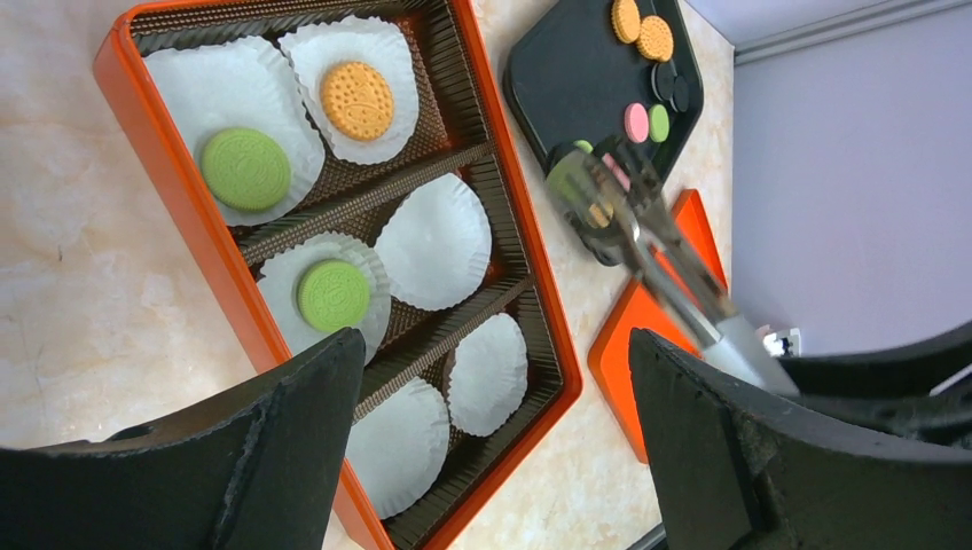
Which should be considered closer to the gripper's fingertips, the green cookie seen at (244,165) or the orange cookie seen at (355,92)?
The green cookie.
Which sideways direction should the gripper take to stay clear of the orange box seen at (123,77)?
Right.
To reach the orange cookie seen at (355,92), does the black tray seen at (575,75) need to go left or right, judging by the image?
Left.
